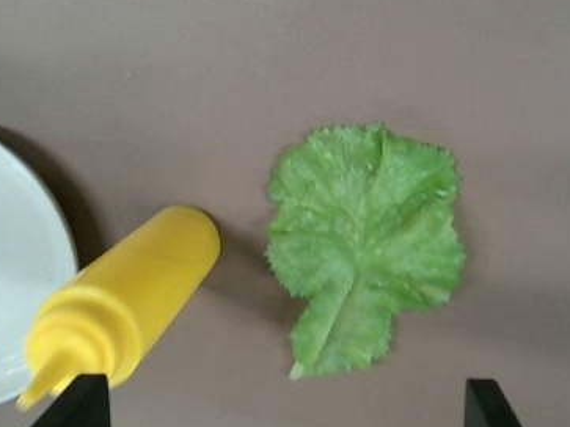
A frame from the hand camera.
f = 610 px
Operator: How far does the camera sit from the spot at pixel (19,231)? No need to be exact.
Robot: 16 inches
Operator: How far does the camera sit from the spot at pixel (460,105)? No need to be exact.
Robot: 13 inches
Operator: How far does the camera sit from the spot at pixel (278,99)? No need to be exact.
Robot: 14 inches
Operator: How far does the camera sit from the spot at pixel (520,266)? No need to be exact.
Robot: 14 inches
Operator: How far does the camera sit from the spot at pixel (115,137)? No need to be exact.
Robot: 15 inches
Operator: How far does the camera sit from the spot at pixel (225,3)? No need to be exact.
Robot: 14 inches
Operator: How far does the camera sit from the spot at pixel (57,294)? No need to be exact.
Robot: 10 inches
